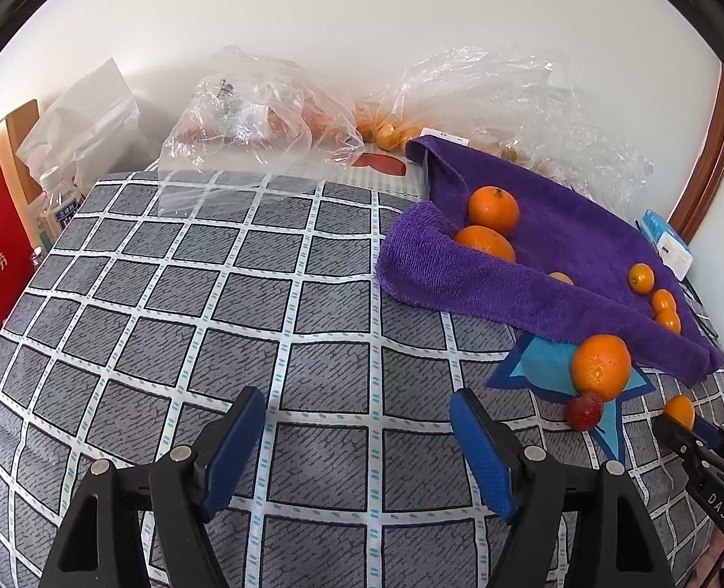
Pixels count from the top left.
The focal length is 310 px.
camera to pixel (x=315, y=99) distance pls
In cm, please. Tell me briefly. The depth of pixel (x=315, y=99) is 26.3 centimeters.
Please report the distance between the lens and pixel (x=501, y=70). In cm, please. Tell me briefly. The range from the camera to pixel (x=501, y=70) is 28.2 centimeters.
Under 26 centimeters from the camera, pixel (x=347, y=322)? (Y/N) Y
Identify the one closer to the camera: pixel (x=401, y=371) or pixel (x=203, y=171). Answer in a sentence. Of the two, pixel (x=401, y=371) and pixel (x=203, y=171), the one nearest the camera is pixel (x=401, y=371).
how far away is pixel (x=493, y=197) from the camera in this shot
In cm, please. Tell me briefly. Looking through the camera, pixel (x=493, y=197) is about 20.5 centimeters away.
camera to pixel (x=349, y=133) distance pls
In cm, please. Tell me briefly. The depth at pixel (x=349, y=133) is 21.1 centimeters.
